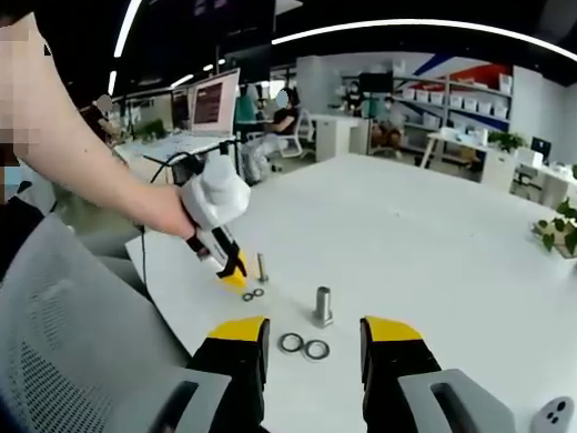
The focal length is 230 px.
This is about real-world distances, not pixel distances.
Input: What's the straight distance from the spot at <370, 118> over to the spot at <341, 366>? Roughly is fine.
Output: Around 167 inches.
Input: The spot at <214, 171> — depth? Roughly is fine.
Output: Depth: 10 inches.
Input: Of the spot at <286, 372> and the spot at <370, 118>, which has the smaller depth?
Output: The spot at <286, 372> is closer.
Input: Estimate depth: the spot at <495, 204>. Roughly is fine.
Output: Approximately 26 inches.
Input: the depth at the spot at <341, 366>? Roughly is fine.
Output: Maybe 10 inches.
